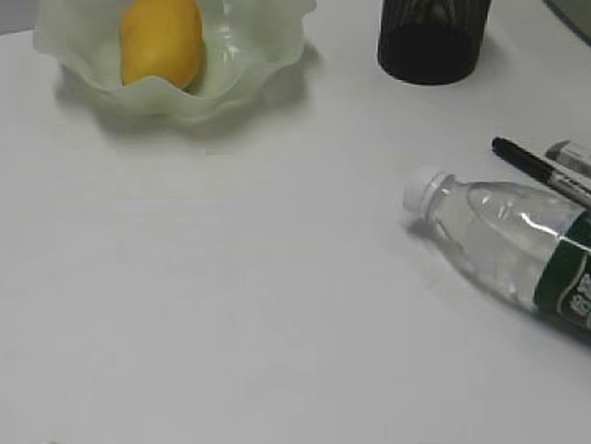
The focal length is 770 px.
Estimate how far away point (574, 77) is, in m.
0.59
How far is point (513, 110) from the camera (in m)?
0.57
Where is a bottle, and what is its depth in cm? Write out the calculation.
Pixel: (590, 270)
Opposite edges: (531, 311), (583, 209)
Apparent span = sqrt((583 - 531)^2 + (311 - 209)^2) = 114 px
Real span ≈ 6.2 cm
Depth = focal length * real span / apparent span = 770 * 6.2 / 114 = 41.9 cm
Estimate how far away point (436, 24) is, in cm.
56.3
